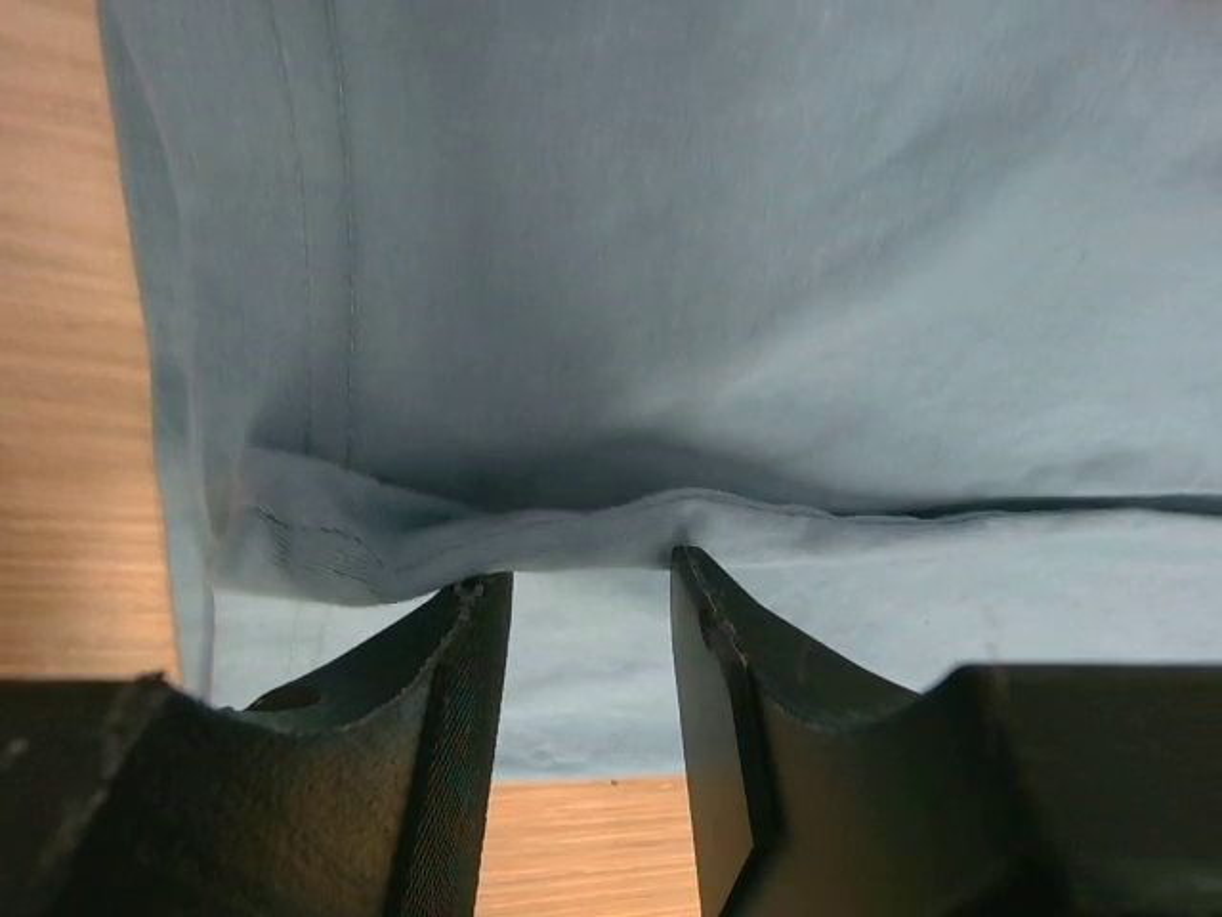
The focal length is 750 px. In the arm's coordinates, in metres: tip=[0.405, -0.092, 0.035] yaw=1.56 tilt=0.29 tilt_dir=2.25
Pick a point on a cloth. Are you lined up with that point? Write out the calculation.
Cloth: pixel (821, 291)
Spot straight below the gripper: (582, 509)
Gap right in the image: about 0.045 m
Gap up in the image: about 0.046 m
Image right, in the arm's axes = (cos(yaw), sin(yaw)) = (cos(1.56), sin(1.56)) = (0.011, 1.000)
Image up, in the arm's axes = (-sin(yaw), cos(yaw)) = (-1.000, 0.011)
Move = gap right * image right + gap up * image up = 0.045 * (0.011, 1.000) + 0.046 * (-1.000, 0.011) = (-0.046, 0.046) m
Goal = tip + move = (0.405, -0.092) + (-0.046, 0.046) = (0.359, -0.046) m
Length of the move = sqrt((-0.046)^2 + 0.046^2) = 0.065 m
Lined up (within 0.02 m)? 0.065 >= 0.02, so no
